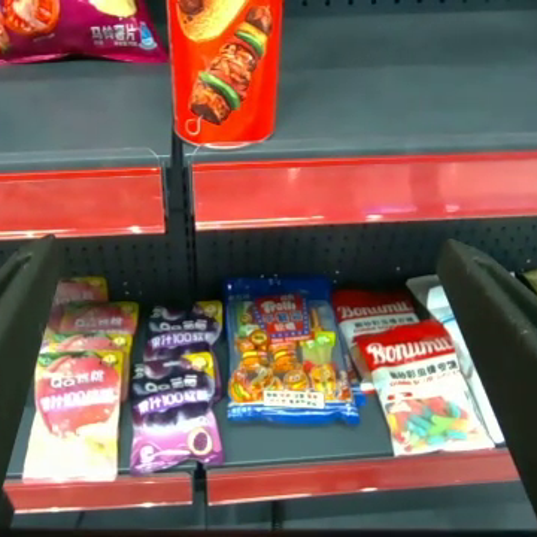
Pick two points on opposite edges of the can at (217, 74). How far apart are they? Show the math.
Real span ≈ 6.1 cm
Opposite edges: (172, 74), (278, 74)
Span in pixels = 278 - 172 = 106 px
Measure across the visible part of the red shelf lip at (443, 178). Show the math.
Real span ≈ 3.8 cm
Opposite edges: (442, 155), (445, 218)
Span in pixels = √((445 - 442)² + (218 - 155)²) = 63 px
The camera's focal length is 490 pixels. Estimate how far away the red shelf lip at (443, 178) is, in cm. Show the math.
Depth = focal length × real span / span in pixels = 490 × 3.8 / 63 = 29.6 cm
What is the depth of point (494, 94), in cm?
35.5
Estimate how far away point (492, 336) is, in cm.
10.1
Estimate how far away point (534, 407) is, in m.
0.09
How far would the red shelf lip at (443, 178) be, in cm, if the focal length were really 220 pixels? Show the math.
Depth = focal length × real span / span in pixels = 220 × 3.8 / 63 = 13.3 cm
